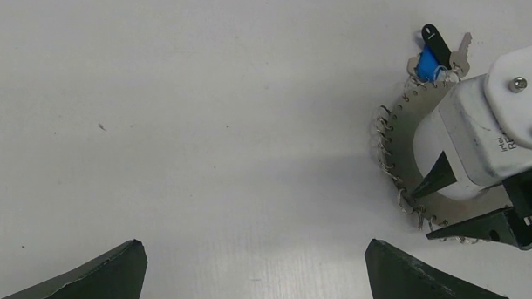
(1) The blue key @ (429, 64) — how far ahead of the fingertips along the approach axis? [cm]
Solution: Approx. 24.5 centimeters.
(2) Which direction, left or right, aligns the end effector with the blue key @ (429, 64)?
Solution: Right.
